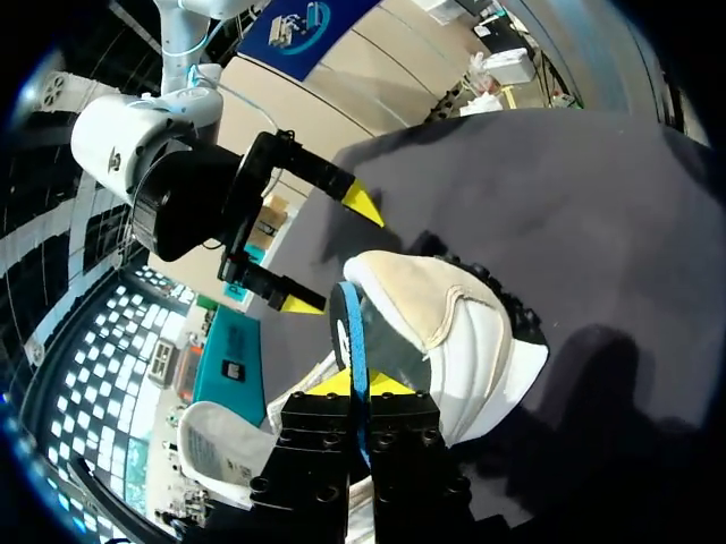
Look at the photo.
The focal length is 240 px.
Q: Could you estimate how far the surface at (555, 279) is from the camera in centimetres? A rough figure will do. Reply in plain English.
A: The depth of the surface at (555, 279) is 13 centimeters.
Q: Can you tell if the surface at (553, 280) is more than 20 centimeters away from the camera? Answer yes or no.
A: No
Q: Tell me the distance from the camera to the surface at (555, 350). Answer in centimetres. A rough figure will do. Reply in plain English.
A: The photo places the surface at (555, 350) at a depth of 11 centimeters.
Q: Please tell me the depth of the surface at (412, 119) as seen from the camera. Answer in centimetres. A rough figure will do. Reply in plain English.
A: The range from the camera to the surface at (412, 119) is 191 centimeters.
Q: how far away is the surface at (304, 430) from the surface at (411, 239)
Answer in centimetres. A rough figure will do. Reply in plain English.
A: Taking depth into account, the surface at (411, 239) and the surface at (304, 430) are 24 centimeters apart.
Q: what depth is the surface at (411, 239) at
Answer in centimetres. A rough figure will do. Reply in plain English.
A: The surface at (411, 239) has a depth from the camera of 27 centimeters.
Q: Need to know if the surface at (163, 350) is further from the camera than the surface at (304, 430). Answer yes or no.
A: Yes
